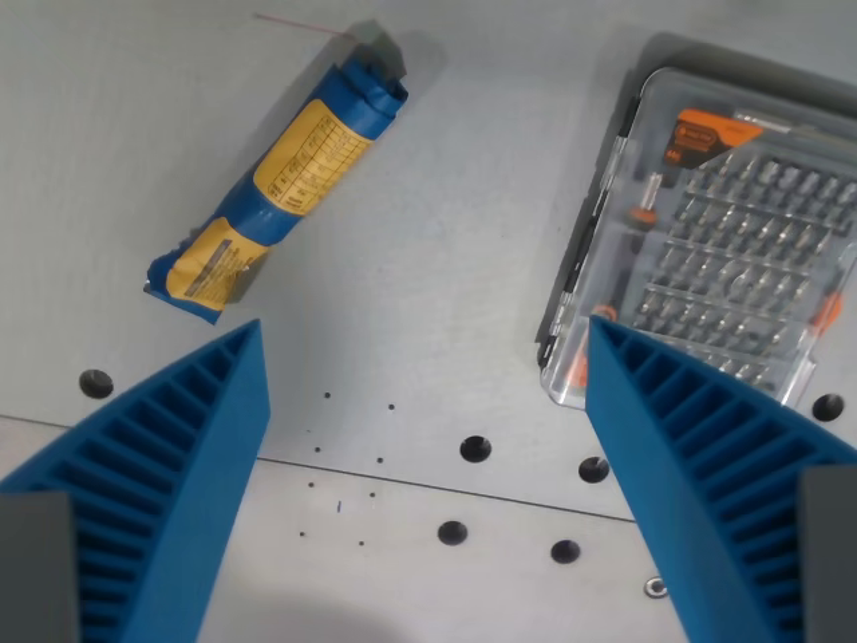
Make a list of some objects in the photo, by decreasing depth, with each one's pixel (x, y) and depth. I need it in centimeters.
- metal nut: [655, 587], 51.8 cm
- blue yellow rolled bag: [354, 103], 34.6 cm

